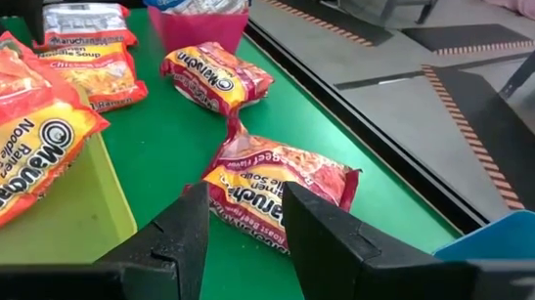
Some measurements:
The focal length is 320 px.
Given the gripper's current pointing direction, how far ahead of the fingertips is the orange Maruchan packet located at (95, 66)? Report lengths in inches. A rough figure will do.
11 in
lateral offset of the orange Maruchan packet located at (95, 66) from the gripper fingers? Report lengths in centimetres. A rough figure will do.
left 16 cm
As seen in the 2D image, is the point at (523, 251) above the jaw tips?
no
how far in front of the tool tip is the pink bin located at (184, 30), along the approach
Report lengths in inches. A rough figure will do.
14 in
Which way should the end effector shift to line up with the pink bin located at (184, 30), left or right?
left
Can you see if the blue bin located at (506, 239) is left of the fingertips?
no
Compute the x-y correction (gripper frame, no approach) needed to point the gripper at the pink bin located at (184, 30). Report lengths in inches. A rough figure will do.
left 3 in, then up 2 in
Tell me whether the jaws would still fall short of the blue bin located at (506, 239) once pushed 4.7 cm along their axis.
yes
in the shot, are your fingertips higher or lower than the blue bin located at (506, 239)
higher
